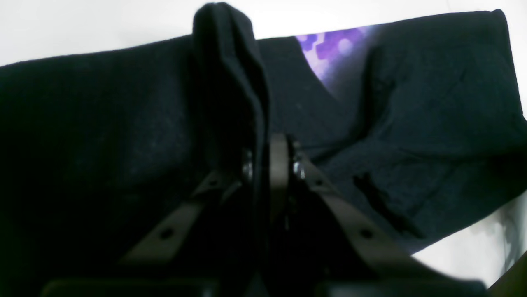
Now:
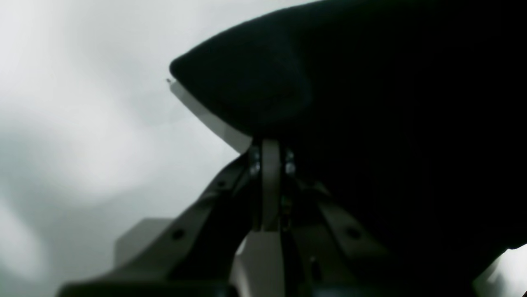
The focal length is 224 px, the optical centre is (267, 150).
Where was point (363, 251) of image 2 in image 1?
on the gripper
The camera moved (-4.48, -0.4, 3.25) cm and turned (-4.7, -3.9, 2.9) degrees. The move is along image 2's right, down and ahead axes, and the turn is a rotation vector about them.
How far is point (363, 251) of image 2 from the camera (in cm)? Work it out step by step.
Same point in image 1: it moves with the camera, so can't triangulate
Depth ~ 5.6 cm
